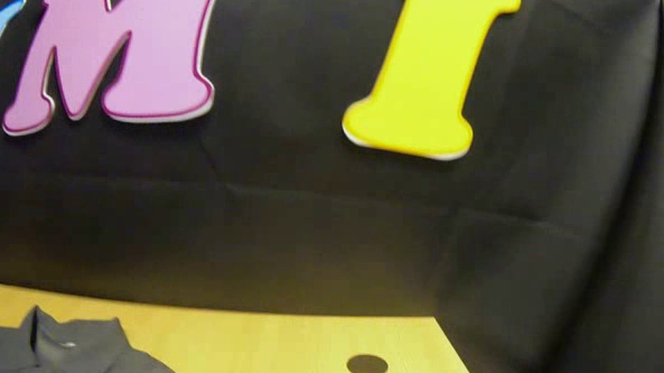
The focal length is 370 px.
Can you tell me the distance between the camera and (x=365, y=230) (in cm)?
48.0

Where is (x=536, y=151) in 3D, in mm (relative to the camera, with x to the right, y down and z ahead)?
(279, -68, 444)

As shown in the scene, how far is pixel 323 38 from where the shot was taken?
38.7 centimetres

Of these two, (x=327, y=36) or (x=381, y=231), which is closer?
(x=327, y=36)

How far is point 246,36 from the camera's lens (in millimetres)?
379

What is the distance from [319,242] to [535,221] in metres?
0.32

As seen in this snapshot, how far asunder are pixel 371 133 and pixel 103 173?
1.184ft

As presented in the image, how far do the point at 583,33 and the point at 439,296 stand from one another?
52.2 cm

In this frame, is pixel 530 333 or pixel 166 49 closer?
pixel 166 49

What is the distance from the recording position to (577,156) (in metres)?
0.44

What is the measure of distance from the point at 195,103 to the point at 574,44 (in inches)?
19.57

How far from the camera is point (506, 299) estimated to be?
1.611 feet

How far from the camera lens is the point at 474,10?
0.38 metres

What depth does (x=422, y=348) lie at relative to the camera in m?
0.43

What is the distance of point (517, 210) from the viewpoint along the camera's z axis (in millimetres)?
474

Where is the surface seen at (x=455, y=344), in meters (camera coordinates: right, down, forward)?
(0.202, 0.298, 0.522)

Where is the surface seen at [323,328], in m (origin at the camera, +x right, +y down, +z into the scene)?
(-0.019, 0.231, 0.486)

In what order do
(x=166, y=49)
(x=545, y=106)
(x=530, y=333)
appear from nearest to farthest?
(x=166, y=49), (x=545, y=106), (x=530, y=333)

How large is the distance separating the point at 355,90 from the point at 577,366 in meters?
0.55

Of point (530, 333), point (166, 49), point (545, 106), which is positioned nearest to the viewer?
point (166, 49)

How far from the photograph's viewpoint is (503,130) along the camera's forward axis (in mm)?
434

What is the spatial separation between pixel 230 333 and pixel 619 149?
0.66m

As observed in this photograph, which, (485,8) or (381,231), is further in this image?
(381,231)
